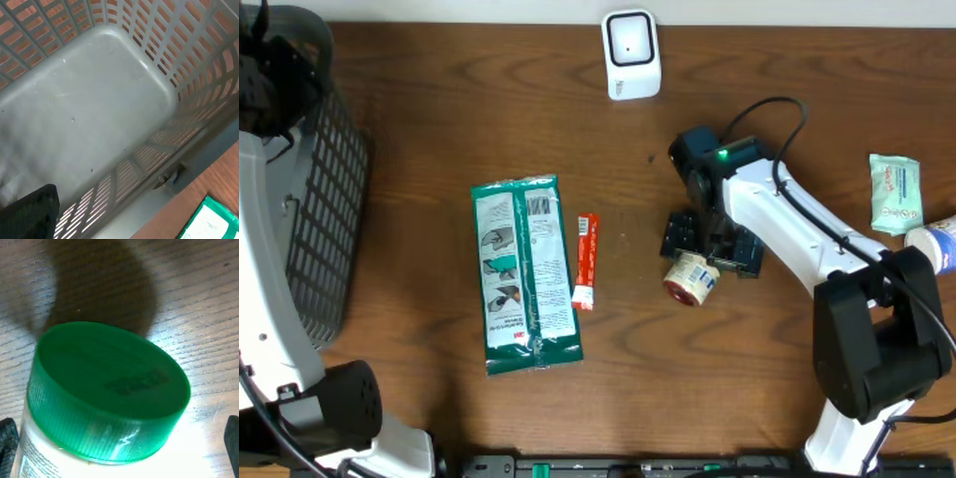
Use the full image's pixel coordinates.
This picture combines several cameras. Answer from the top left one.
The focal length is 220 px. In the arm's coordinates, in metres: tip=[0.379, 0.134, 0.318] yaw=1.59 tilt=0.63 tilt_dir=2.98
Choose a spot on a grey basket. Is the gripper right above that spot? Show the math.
Grey basket: at (70, 119)
Where the gripper would land: (127, 165)
Offset right in the image ≈ -0.108 m
Offset up in the image ≈ 0.083 m
Image right, in the arm's axes = (cos(yaw), sin(yaw)) = (cos(1.59), sin(1.59)) = (-0.019, 1.000)
Image up, in the arm's axes = (-sin(yaw), cos(yaw)) = (-1.000, -0.019)
Move = offset right · image right + offset up · image up = -0.108 · (-0.019, 1.000) + 0.083 · (-1.000, -0.019) = (-0.081, -0.110) m
Target = tip + move = (0.379, 0.134) + (-0.081, -0.110) = (0.298, 0.024) m
Length of the move = √((-0.081)² + (-0.110)²) = 0.137 m
Lined up (within 0.02 m)? 0.137 ≥ 0.02, so no
